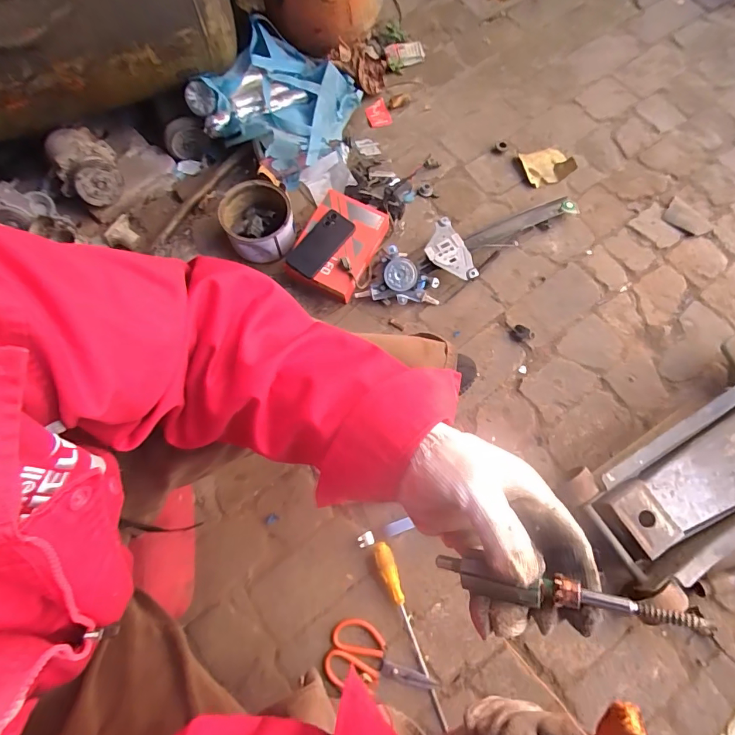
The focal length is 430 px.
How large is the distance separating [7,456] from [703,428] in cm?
95.1

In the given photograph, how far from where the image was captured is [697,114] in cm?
110.2

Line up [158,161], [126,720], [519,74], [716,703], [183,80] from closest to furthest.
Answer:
1. [126,720]
2. [716,703]
3. [183,80]
4. [158,161]
5. [519,74]

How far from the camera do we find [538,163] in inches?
41.40

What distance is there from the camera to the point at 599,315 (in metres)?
0.940

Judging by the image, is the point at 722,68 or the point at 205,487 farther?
the point at 722,68

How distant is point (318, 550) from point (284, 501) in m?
0.113

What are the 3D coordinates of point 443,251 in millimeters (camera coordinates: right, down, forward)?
(167, -254, 930)

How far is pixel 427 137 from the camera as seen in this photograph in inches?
41.73

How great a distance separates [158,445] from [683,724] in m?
0.949

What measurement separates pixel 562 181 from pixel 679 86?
45.8 centimetres

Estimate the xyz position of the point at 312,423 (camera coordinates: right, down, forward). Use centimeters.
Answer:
(-3.9, 4.0, 30.7)

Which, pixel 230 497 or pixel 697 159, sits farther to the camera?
pixel 697 159

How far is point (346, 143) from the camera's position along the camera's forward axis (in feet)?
3.408

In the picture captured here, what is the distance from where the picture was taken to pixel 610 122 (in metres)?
1.086

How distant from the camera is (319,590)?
78.1 cm

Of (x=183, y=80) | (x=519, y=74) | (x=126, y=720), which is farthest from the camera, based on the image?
(x=519, y=74)

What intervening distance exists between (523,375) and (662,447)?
27.4 cm

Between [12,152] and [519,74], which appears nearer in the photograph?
[12,152]

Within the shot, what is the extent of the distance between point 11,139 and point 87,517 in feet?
3.241

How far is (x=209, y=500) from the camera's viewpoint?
818mm

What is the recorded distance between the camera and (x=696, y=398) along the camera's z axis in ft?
2.892

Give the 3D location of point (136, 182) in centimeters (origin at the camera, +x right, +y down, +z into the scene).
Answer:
(-52.1, -41.5, 95.7)
